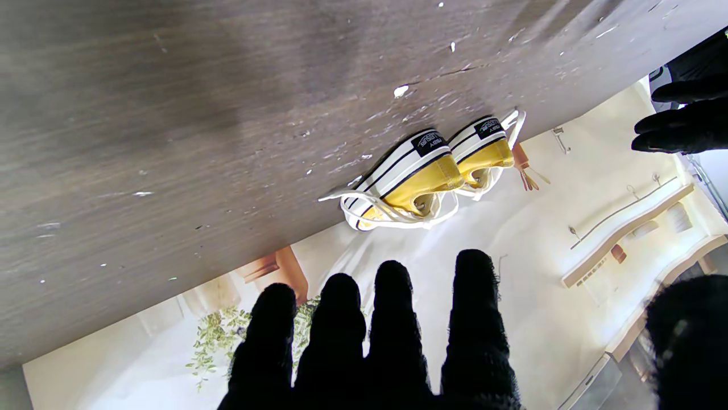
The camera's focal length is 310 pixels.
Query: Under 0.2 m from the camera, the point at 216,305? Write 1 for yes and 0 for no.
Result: 0
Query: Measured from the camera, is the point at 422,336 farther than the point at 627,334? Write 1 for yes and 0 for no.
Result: 0
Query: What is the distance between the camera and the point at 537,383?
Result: 0.663 m
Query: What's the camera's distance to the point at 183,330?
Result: 0.492 m
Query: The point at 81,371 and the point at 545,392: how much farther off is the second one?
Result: 0.224 m
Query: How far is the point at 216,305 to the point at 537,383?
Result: 0.674 m
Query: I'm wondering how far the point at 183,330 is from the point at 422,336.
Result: 0.433 m
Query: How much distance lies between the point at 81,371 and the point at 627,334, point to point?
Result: 1.102 m
